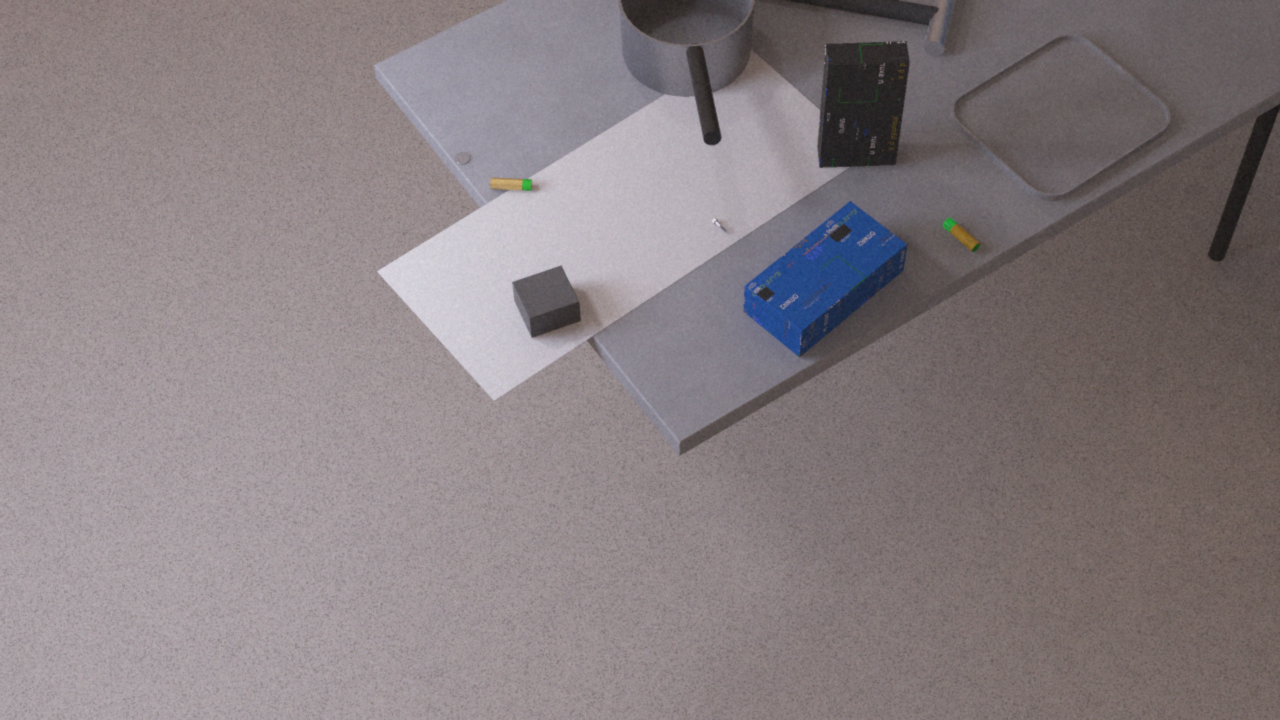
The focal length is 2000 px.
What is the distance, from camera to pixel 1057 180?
243.7cm

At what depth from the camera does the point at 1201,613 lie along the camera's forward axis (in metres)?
3.004

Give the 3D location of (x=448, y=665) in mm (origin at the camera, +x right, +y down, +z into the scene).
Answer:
(-285, 454, 2978)

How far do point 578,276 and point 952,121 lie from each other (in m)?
0.517

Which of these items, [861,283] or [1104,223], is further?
[1104,223]

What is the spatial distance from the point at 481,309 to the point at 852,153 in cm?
49.1

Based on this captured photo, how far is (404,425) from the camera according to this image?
3216 mm

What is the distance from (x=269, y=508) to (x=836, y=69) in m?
1.285

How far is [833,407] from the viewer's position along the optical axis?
322.0cm

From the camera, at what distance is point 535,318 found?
2.294 meters

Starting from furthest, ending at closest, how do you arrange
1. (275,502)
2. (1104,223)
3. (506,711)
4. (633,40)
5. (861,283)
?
1. (1104,223)
2. (275,502)
3. (506,711)
4. (633,40)
5. (861,283)

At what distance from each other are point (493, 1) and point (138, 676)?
56.98 inches

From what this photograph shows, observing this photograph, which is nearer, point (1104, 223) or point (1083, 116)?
point (1083, 116)

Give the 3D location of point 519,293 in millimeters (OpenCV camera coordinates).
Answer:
(-139, -77, 2310)

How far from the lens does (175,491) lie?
315.5 centimetres

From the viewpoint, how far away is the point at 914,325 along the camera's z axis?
3307 millimetres

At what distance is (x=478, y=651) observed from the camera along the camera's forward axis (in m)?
2.990
